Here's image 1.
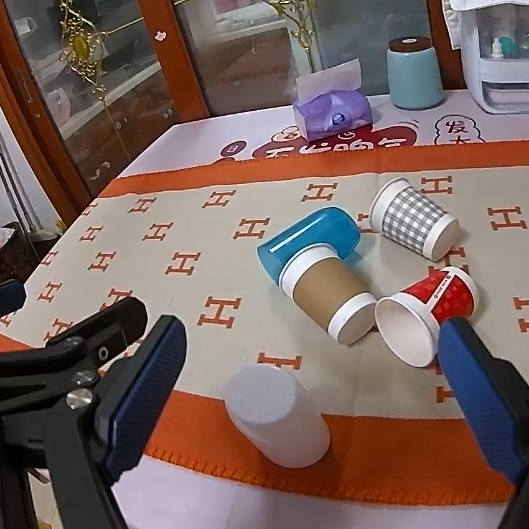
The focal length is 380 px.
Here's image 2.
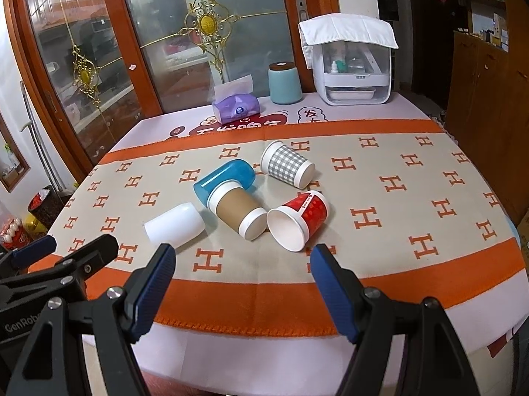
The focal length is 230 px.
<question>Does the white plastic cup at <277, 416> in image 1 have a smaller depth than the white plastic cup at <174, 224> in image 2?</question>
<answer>yes</answer>
